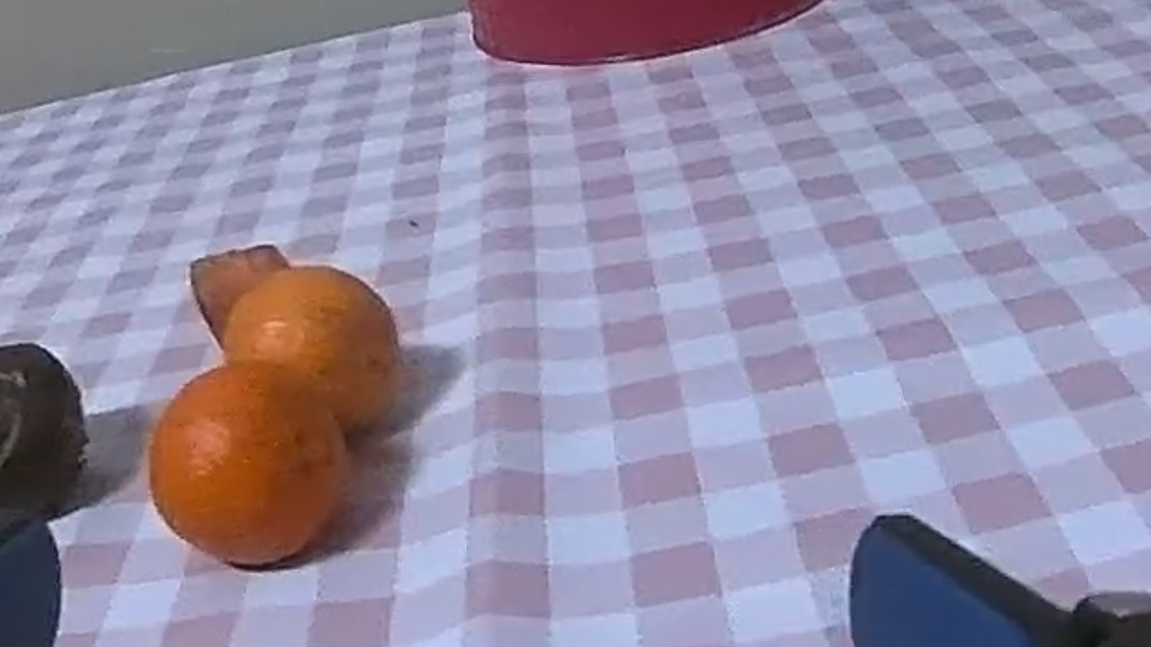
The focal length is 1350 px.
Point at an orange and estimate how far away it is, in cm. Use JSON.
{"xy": [247, 464], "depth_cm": 23.5}
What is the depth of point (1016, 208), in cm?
30.9
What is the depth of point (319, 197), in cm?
42.4
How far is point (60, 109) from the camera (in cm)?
59.2
